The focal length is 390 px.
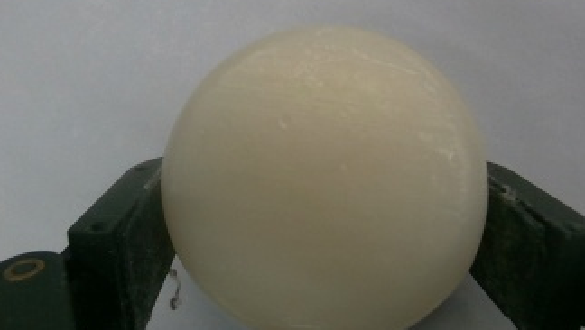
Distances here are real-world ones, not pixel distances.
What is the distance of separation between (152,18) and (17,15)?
0.044 meters

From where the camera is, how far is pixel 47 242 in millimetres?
114

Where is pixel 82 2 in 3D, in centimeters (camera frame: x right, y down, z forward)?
(-6.3, -4.9, 11.4)

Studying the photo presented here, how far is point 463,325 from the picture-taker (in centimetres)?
10.1

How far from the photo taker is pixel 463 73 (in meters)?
0.101

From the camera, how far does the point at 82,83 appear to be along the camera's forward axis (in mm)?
114

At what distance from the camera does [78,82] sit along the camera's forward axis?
114 mm

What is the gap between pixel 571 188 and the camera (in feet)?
0.321

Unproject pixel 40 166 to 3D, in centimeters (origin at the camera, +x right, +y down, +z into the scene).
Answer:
(-7.5, 0.1, 11.5)

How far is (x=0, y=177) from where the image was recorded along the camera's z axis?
0.382 feet

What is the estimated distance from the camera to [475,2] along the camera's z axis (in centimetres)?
10.1

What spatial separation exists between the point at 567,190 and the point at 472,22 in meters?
0.048

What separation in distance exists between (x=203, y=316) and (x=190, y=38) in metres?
0.078
